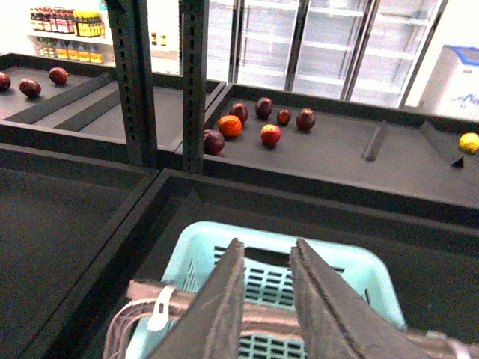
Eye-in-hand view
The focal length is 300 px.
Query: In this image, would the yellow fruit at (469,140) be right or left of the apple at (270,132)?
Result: Right
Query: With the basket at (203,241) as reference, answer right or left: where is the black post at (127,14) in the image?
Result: Left
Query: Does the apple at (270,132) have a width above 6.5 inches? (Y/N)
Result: N
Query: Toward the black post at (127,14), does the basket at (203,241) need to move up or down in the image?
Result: Up
